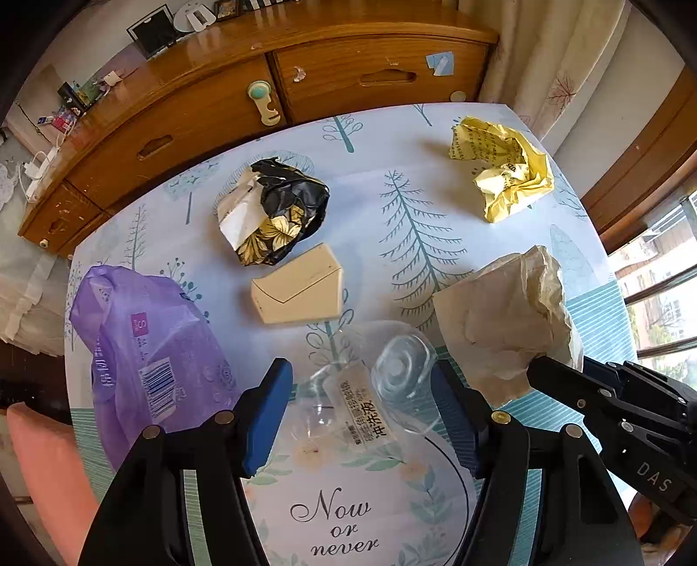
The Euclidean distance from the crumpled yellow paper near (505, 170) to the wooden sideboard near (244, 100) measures 0.385 m.
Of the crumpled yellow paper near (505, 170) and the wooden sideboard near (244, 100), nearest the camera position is the crumpled yellow paper.
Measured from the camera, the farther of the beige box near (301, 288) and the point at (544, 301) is the beige box near (301, 288).
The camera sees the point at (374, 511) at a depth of 0.144 m.
